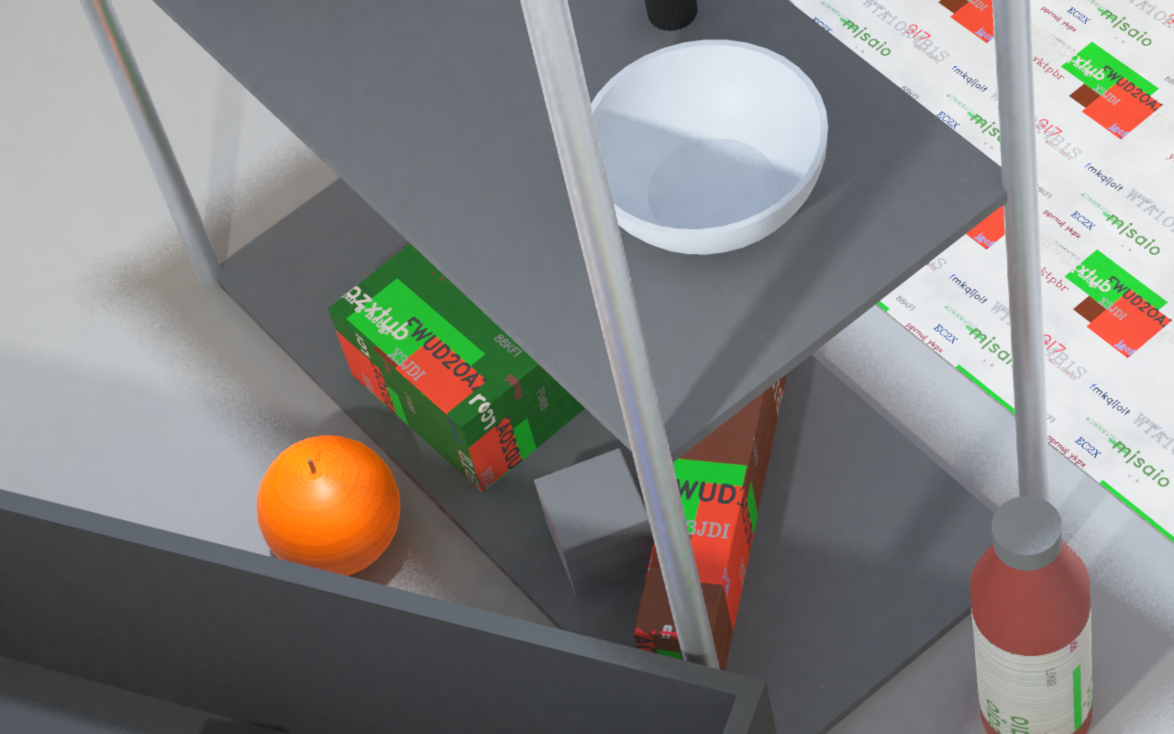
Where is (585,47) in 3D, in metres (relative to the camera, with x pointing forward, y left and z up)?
(1.297, 0.001, 0.140)

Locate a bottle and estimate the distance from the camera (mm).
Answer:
[1032, 625], 1303 mm

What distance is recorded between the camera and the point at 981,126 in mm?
2813

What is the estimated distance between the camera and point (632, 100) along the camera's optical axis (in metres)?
1.241

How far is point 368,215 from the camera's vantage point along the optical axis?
1.643 metres

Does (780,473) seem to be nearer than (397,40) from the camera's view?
No

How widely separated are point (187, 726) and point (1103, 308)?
138.7cm

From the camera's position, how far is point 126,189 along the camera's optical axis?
168.9 cm

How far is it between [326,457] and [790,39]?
0.349 m

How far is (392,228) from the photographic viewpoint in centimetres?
163.5

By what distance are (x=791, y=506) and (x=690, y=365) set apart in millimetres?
316

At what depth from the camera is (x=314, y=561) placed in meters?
1.479

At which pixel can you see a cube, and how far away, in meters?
(597, 521), 1.452 meters

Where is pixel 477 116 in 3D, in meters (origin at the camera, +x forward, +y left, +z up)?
(1.284, 0.047, 0.108)

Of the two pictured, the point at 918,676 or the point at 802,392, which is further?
the point at 802,392

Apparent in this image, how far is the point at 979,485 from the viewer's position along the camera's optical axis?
4.898 ft

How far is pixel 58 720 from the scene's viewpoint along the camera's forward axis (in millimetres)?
1491

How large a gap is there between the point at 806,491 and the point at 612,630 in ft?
0.404

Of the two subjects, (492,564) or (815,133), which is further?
(492,564)
